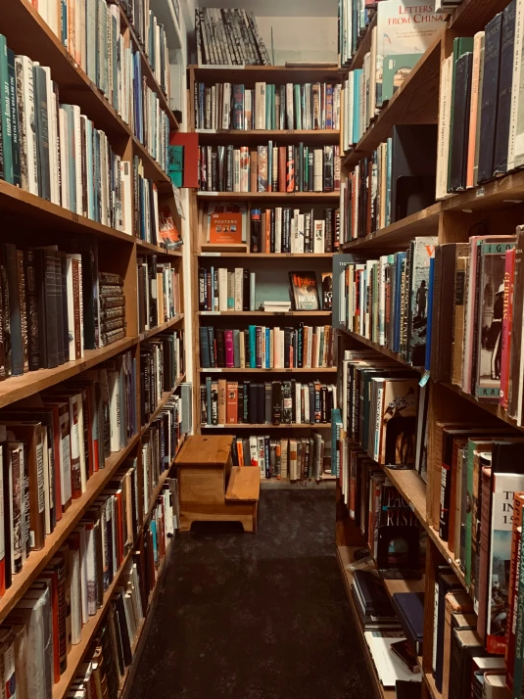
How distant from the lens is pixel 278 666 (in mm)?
1756

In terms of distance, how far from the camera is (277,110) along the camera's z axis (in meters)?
3.14

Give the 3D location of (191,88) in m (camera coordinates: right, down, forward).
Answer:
(-0.43, -1.59, 3.09)

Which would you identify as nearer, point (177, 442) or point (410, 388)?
point (410, 388)

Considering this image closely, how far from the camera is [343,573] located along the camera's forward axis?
90.1 inches

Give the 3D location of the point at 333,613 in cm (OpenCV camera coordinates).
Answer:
(29, 107, 204)

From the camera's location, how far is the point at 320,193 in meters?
3.15

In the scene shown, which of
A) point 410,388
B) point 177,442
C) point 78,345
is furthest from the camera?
point 177,442

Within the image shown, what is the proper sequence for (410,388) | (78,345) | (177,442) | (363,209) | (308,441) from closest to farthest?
(78,345)
(410,388)
(363,209)
(177,442)
(308,441)

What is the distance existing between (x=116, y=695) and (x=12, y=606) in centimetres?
85

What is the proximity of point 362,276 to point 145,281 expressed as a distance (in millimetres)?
862

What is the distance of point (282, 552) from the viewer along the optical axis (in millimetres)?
2506

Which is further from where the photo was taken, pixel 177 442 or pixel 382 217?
pixel 177 442

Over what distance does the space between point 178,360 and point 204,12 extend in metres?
2.08

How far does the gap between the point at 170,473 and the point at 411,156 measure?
79.1 inches

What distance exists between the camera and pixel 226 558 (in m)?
2.46

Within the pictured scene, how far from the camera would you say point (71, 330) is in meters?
1.27

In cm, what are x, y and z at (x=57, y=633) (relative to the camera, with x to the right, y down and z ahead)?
(-46, 64, 113)

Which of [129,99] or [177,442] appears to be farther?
[177,442]

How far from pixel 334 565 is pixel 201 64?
2.89 meters

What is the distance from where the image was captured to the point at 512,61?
79 centimetres

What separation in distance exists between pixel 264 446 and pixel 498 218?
244 centimetres

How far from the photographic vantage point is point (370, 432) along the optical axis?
1.68 metres
